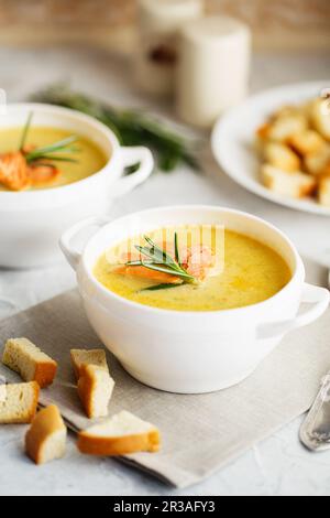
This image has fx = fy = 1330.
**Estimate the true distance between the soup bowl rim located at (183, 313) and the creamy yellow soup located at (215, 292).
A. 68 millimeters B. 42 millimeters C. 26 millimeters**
B

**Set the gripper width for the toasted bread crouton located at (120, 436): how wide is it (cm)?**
2.1 centimeters

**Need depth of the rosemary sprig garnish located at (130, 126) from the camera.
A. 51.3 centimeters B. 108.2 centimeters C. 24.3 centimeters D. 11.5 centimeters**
B

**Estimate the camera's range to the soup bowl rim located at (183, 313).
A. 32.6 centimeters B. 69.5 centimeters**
B

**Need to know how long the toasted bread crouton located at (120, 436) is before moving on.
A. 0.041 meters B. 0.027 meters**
A

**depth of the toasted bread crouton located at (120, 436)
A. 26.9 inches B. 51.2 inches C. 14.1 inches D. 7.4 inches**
A

